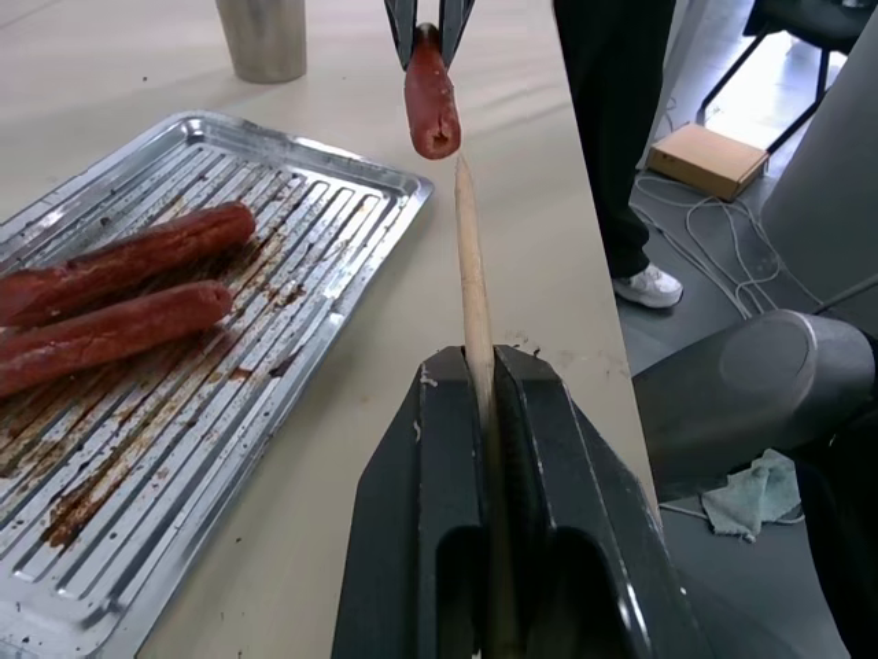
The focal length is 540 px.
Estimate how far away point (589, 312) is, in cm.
21.3
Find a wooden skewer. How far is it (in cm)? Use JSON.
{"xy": [504, 637], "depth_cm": 6.4}
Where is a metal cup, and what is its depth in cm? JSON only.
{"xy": [264, 30], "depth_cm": 33.0}
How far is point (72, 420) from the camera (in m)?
0.162
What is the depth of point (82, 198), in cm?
23.0
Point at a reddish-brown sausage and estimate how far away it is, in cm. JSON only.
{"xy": [421, 74], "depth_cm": 15.2}
